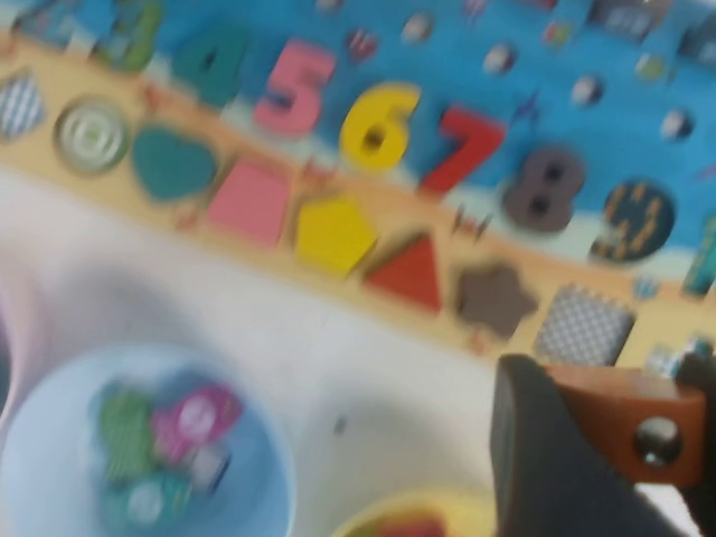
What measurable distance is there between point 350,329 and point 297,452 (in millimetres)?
62

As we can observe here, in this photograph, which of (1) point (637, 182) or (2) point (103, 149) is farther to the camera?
(2) point (103, 149)

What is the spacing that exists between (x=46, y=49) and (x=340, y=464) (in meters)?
0.232

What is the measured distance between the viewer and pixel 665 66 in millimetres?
282

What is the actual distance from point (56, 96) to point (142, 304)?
103 millimetres

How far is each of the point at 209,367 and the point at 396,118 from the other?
0.139 m

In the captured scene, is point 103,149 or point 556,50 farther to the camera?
point 103,149

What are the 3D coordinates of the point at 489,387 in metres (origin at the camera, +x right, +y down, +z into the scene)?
(0.062, 0.049, 0.298)

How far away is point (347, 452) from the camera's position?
1.008ft

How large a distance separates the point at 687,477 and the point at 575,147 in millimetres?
210

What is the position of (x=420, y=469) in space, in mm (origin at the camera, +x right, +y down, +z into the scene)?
(32, 87, 303)

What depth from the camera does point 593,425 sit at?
0.102m

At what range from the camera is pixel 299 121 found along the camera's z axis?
295 millimetres

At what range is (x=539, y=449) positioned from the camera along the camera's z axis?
84 millimetres

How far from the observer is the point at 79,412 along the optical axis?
0.303 m

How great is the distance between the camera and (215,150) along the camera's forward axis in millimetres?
303

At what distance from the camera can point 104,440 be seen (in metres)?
0.309

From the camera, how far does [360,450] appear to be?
1.006 ft

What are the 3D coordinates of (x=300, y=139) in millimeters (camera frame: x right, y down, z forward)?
(-22, -61, 299)

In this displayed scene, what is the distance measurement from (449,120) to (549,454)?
0.738 ft
